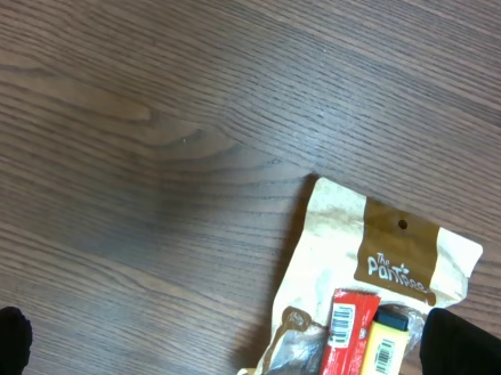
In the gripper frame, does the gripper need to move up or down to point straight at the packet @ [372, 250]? Down.
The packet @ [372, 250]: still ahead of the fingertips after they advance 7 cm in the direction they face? Yes.
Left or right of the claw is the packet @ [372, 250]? Right.
